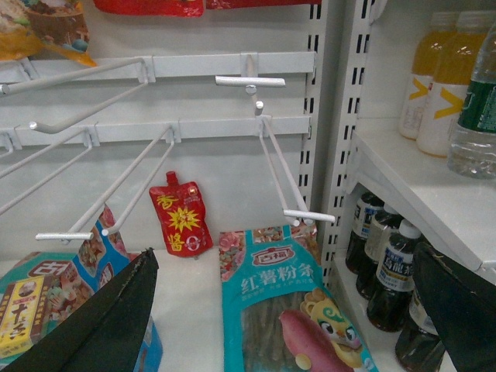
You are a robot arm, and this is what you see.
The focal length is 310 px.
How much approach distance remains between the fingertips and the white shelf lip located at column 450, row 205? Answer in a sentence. The white shelf lip located at column 450, row 205 lies ahead of the gripper tips, along the gripper axis, by 208 millimetres.
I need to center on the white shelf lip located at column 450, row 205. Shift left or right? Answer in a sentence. To grasp the white shelf lip located at column 450, row 205, the jaws have to slide right.
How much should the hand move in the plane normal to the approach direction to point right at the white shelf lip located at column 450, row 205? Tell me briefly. You'd move 205 millimetres to the right and 111 millimetres down.
